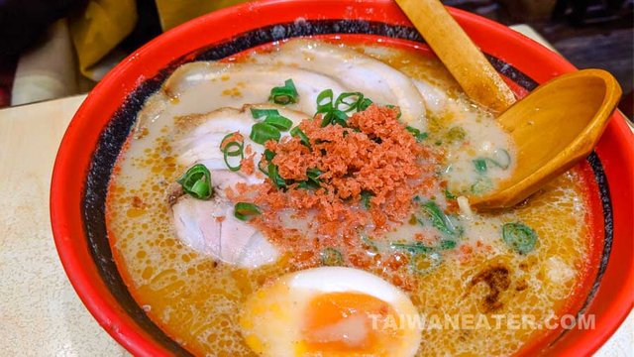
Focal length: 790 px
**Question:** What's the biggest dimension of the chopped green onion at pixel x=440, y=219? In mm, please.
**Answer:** 18

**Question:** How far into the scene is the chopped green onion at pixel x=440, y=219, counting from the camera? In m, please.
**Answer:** 0.319

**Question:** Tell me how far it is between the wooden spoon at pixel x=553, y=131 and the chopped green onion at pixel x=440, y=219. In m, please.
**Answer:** 0.063

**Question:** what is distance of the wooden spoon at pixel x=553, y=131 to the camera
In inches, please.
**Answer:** 13.1

